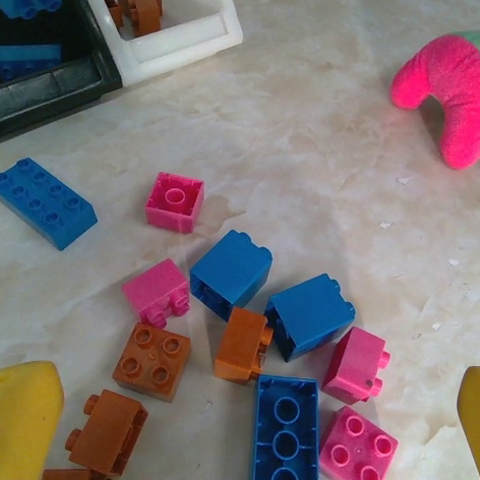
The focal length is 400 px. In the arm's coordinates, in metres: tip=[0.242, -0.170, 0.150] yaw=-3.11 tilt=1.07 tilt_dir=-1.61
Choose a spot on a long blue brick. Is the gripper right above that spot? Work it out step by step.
Long blue brick: pixel (43, 202)
Where the gripper would land: (224, 456)
Gap right in the picture ≈ -0.124 m
Gap up in the picture ≈ 0.137 m
Picture right, in the arm's axes = (cos(yaw), sin(yaw)) = (cos(-3.11), sin(-3.11)) = (-1.000, -0.032)
Picture up, in the arm's axes = (-sin(yaw), cos(yaw)) = (0.032, -1.000)
Move = gap right * picture right + gap up * picture up = -0.124 * (-1.000, -0.032) + 0.137 * (0.032, -1.000) = (0.128, -0.133) m
Goal = tip + move = (0.242, -0.170) + (0.128, -0.133) = (0.370, -0.303) m
Length of the move = sqrt(0.128^2 + (-0.133)^2) = 0.185 m
Lined up (within 0.02 m)? 0.185 >= 0.02, so no
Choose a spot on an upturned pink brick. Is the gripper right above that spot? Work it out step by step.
Upturned pink brick: pixel (175, 201)
Where the gripper would land: (224, 456)
Gap right in the picture ≈ -0.042 m
Gap up in the picture ≈ 0.150 m
Picture right, in the arm's axes = (cos(yaw), sin(yaw)) = (cos(-3.11), sin(-3.11)) = (-1.000, -0.032)
Picture up, in the arm's axes = (-sin(yaw), cos(yaw)) = (0.032, -1.000)
Move = gap right * picture right + gap up * picture up = -0.042 * (-1.000, -0.032) + 0.150 * (0.032, -1.000) = (0.047, -0.149) m
Goal = tip + move = (0.242, -0.170) + (0.047, -0.149) = (0.289, -0.319) m
Length of the move = sqrt(0.047^2 + (-0.149)^2) = 0.156 m
Lined up (within 0.02 m)? 0.156 >= 0.02, so no
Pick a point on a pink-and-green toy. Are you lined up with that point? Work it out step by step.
Pink-and-green toy: pixel (477, 83)
Where the gripper would land: (224, 456)
Gap right in the picture ≈ 0.174 m
Gap up in the picture ≈ 0.243 m
Picture right, in the arm's axes = (cos(yaw), sin(yaw)) = (cos(-3.11), sin(-3.11)) = (-1.000, -0.032)
Picture up, in the arm's axes = (-sin(yaw), cos(yaw)) = (0.032, -1.000)
Move = gap right * picture right + gap up * picture up = 0.174 * (-1.000, -0.032) + 0.243 * (0.032, -1.000) = (-0.166, -0.249) m
Goal = tip + move = (0.242, -0.170) + (-0.166, -0.249) = (0.076, -0.419) m
Length of the move = sqrt((-0.166)^2 + (-0.249)^2) = 0.299 m
Lined up (within 0.02 m)? 0.299 >= 0.02, so no
